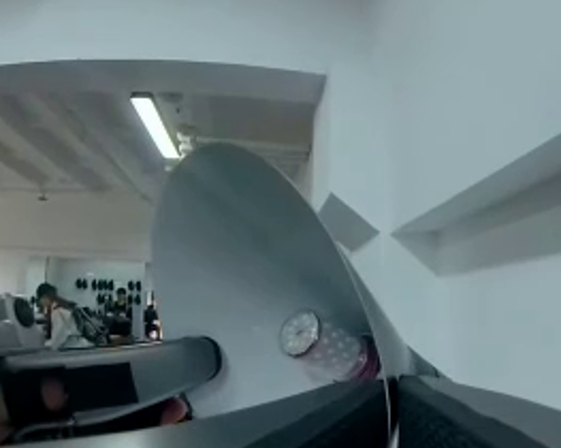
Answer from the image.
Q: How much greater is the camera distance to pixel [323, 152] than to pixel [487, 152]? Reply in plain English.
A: Roughly 0.693 metres.
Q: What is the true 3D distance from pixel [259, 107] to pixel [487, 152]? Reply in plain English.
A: approx 3.017 metres
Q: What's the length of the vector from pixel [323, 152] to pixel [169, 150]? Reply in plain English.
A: 2.825 metres or so.
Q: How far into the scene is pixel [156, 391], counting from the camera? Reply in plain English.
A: 0.147 metres.
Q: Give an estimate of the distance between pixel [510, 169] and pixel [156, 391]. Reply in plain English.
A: About 0.555 metres.
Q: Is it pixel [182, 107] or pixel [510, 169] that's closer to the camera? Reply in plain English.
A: Pixel [510, 169], it seems.
